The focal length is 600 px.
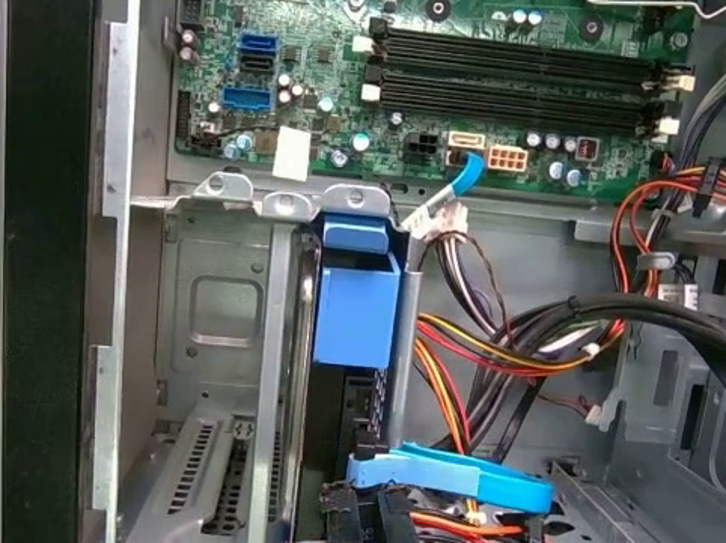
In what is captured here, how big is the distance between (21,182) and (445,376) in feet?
0.597

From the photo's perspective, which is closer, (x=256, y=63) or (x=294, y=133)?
(x=294, y=133)

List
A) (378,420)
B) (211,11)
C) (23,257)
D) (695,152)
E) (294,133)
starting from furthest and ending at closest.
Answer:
(695,152)
(211,11)
(294,133)
(378,420)
(23,257)

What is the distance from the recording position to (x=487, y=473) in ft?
0.549

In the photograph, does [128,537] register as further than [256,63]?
No

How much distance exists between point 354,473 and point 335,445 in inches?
0.62

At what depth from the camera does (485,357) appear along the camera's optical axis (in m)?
0.254

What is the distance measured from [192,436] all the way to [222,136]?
0.146 metres

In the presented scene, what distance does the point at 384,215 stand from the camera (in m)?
0.156

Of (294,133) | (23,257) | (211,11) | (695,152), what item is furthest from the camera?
(695,152)

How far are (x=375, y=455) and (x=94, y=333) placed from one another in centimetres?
8.0

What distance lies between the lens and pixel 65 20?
12.8 cm

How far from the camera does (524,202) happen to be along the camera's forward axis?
31.7 centimetres

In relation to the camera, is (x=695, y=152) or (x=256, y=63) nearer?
(x=256, y=63)

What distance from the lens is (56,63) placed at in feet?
0.423

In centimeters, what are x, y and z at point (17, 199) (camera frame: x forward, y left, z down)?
(13.1, 7.9, -1.7)

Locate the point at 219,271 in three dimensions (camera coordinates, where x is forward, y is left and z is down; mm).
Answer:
(308, 75, 0)

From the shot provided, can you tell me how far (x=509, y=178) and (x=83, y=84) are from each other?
8.70 inches

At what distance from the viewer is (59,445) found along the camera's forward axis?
0.139m

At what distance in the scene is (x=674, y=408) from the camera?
28.2 centimetres

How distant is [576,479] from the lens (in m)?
0.330

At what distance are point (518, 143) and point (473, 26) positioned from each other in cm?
6.0

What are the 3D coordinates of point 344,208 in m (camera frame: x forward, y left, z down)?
(0.154, 0.005, -0.016)
